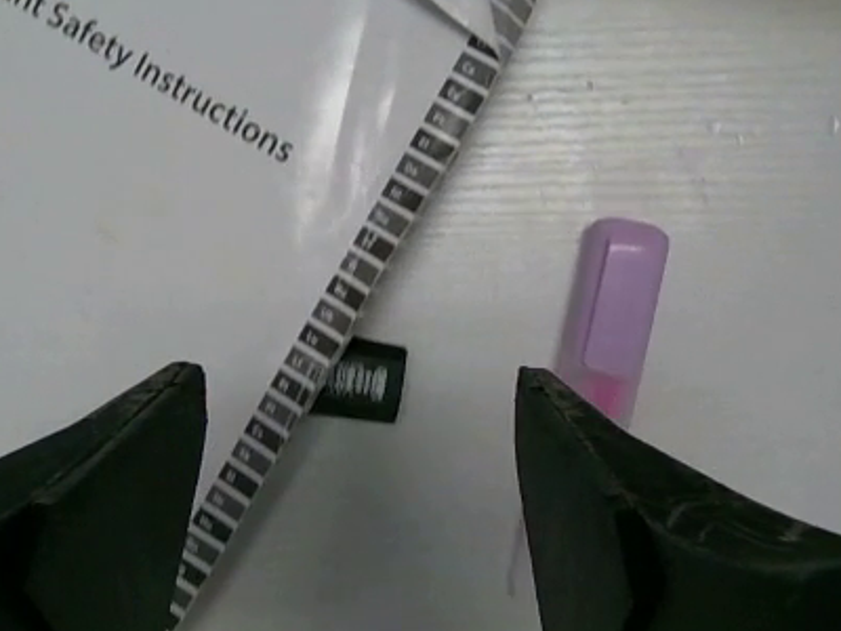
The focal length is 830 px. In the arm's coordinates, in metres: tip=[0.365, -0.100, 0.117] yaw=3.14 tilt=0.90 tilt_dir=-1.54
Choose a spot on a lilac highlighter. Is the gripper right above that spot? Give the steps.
Lilac highlighter: pixel (612, 306)
Spot straight below the gripper: (384, 352)
Gap right in the image ≈ 0.066 m
Gap up in the image ≈ 0.014 m
Image right, in the arm's axes = (cos(yaw), sin(yaw)) = (cos(3.14), sin(3.14)) = (-1.000, 0.002)
Image up, in the arm's axes = (-sin(yaw), cos(yaw)) = (-0.002, -1.000)
Move = gap right × image right + gap up × image up = 0.066 × (-1.000, 0.002) + 0.014 × (-0.002, -1.000) = (-0.066, -0.014) m
Goal = tip + move = (0.365, -0.100) + (-0.066, -0.014) = (0.299, -0.114) m
Length of the move = √((-0.066)² + (-0.014)²) = 0.067 m
Lined up (within 0.02 m)? 0.067 ≥ 0.02, so no
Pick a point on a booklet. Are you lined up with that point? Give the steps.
Booklet: pixel (87, 158)
Spot straight below the gripper: (384, 352)
Gap right in the image ≈ -0.086 m
Gap up in the image ≈ 0.057 m
Image right, in the arm's axes = (cos(yaw), sin(yaw)) = (cos(3.14), sin(3.14)) = (-1.000, 0.002)
Image up, in the arm's axes = (-sin(yaw), cos(yaw)) = (-0.002, -1.000)
Move = gap right × image right + gap up × image up = -0.086 × (-1.000, 0.002) + 0.057 × (-0.002, -1.000) = (0.086, -0.057) m
Goal = tip + move = (0.365, -0.100) + (0.086, -0.057) = (0.451, -0.157) m
Length of the move = √(0.086² + (-0.057)²) = 0.103 m
Lined up (within 0.02 m)? 0.103 ≥ 0.02, so no
